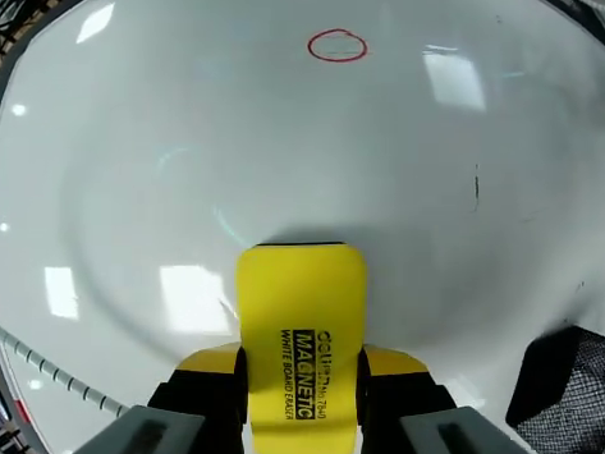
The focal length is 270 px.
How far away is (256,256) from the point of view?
94 mm

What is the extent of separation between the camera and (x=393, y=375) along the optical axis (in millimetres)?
75

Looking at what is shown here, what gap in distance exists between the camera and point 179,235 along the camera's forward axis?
12.5 cm

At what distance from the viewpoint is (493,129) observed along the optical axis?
12.2cm

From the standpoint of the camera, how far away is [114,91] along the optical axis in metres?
0.129

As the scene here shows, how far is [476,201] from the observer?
0.122 metres

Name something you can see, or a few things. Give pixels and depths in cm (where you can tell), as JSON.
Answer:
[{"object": "mesh holder", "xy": [577, 409]}, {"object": "red circle", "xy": [337, 44], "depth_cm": 12.5}, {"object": "eraser", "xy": [302, 342], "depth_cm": 9.2}]

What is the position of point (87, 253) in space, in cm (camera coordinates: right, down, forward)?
(-13.2, 1.6, 12.7)

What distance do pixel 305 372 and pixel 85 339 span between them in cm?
15.3

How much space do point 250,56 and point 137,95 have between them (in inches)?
2.88

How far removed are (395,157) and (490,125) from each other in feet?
0.229

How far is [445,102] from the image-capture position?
123mm

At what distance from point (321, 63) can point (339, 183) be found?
2.68 inches

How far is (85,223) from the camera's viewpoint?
127 millimetres

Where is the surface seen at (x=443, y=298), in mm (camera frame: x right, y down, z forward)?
(72, 36, 121)
